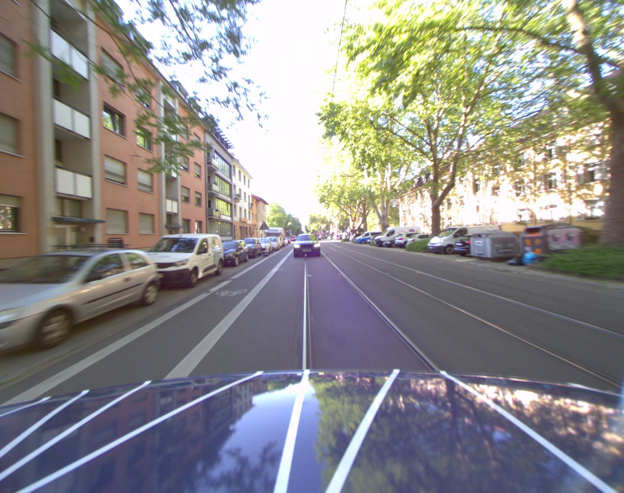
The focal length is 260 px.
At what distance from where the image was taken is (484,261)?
556 inches

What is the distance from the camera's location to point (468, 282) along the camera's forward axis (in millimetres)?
8758

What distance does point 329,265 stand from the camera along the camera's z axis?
14.0 metres

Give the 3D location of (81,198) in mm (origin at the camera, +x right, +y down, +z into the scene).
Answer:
(-10776, -2266, 12090)

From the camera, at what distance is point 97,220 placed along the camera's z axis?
13.0 meters

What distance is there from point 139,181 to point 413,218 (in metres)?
50.6

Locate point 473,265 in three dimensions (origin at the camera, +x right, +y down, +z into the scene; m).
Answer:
(8.07, 0.93, 13.48)

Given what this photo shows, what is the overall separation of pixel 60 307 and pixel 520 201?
3573 centimetres

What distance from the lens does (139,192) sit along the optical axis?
16.7m

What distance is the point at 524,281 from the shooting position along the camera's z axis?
893 cm

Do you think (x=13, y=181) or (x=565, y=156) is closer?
(x=13, y=181)

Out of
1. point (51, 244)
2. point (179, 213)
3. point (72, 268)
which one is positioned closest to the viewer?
point (72, 268)

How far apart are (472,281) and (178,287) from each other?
9444 millimetres

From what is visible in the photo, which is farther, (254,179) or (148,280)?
(254,179)

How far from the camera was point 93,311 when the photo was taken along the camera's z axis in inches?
186

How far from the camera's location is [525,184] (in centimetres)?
2752

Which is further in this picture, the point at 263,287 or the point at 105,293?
the point at 263,287

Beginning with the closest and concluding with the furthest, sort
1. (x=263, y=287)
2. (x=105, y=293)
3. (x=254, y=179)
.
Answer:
(x=105, y=293) → (x=263, y=287) → (x=254, y=179)

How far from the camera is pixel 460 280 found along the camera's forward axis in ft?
30.1

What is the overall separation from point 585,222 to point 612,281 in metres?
19.5

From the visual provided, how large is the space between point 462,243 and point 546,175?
16.6 metres

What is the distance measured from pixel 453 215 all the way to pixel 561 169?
17576 mm

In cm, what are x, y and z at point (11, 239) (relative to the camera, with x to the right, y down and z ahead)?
(-1092, -26, 939)
